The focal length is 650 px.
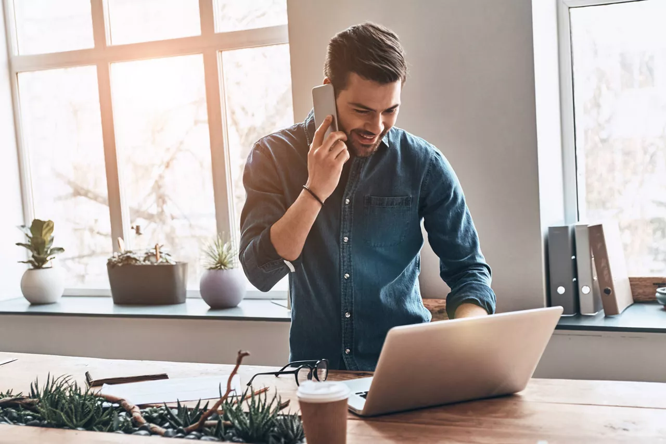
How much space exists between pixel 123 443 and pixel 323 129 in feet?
2.98

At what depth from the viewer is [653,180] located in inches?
108

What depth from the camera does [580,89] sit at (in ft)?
9.34

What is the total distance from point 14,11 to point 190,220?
169 cm

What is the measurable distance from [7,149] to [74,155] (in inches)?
15.5

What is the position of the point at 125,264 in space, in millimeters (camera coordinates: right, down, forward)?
(-1073, 220, 3354)

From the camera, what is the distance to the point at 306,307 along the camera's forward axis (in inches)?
70.6

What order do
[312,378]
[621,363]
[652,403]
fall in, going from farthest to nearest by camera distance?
[621,363] > [312,378] > [652,403]

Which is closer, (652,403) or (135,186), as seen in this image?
(652,403)

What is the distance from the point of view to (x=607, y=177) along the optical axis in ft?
9.21

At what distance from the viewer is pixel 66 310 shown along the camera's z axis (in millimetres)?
3328

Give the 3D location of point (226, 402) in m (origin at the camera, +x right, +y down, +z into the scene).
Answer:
(-0.20, 0.34, 1.23)

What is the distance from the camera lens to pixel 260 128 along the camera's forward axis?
131 inches

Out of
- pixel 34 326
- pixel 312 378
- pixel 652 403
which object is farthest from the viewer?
pixel 34 326

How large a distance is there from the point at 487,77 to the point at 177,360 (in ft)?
6.33

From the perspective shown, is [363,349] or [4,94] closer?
[363,349]

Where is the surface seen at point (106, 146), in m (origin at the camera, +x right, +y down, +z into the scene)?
(-1.27, -0.42, 3.63)

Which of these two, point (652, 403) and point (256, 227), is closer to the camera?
point (652, 403)

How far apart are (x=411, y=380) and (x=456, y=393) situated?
134mm

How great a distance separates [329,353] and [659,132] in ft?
6.01

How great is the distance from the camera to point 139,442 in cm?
113

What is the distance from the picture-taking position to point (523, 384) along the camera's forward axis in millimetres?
1333

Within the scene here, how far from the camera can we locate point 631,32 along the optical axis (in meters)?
2.73
